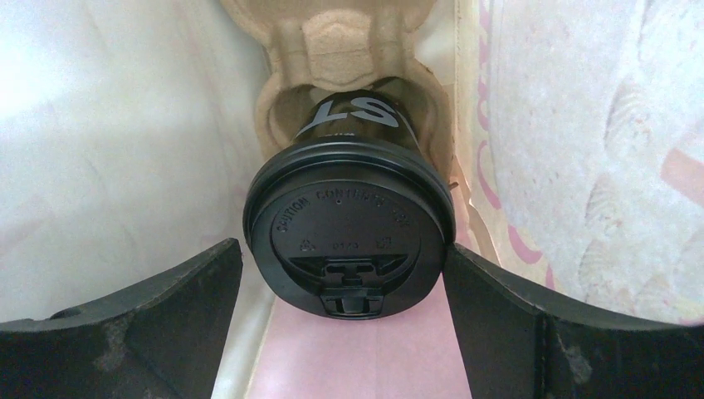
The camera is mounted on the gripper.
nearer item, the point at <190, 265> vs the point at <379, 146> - The point at <190, 265>.
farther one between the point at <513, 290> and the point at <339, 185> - The point at <339, 185>.
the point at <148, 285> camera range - 9.4 cm.
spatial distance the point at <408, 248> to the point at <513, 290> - 5.2 cm.
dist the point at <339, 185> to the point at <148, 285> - 6.5 cm.
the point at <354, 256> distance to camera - 14.1 cm.
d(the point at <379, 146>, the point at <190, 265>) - 7.5 cm.
